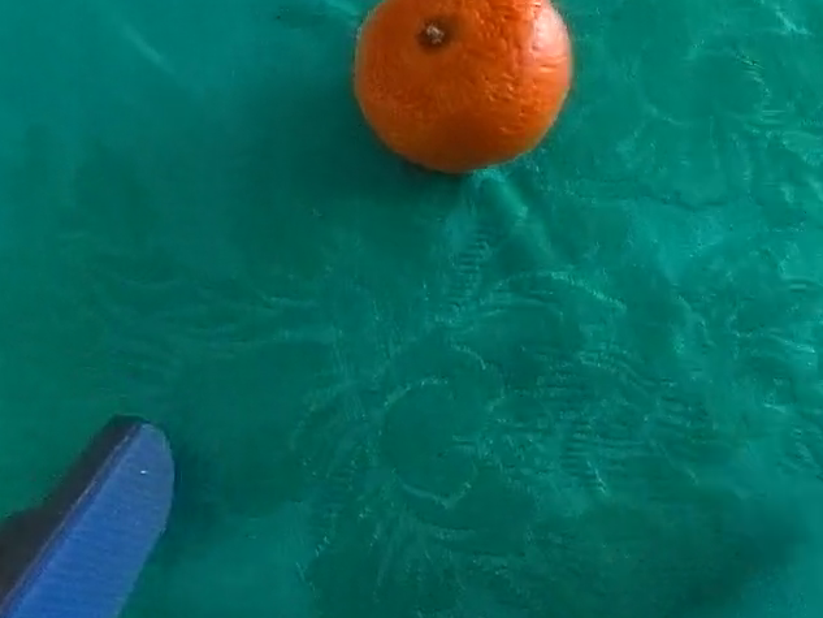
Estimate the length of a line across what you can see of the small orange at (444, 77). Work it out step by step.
Actual size ≈ 3.3 cm
Opposite edges: (365, 117), (560, 19)
Size in the image = √((560 − 365)² + (117 − 19)²) = 218 px
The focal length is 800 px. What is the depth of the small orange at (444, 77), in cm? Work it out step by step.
Distance from the camera = focal length × actual size / size in the image = 800 × 3.3 / 218 = 12.1 cm
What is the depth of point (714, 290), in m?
0.127
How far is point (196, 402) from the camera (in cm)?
11.5
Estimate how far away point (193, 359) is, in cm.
11.8
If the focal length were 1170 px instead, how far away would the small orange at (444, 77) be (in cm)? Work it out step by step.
Distance from the camera = focal length × actual size / size in the image = 1170 × 3.3 / 218 = 17.7 cm
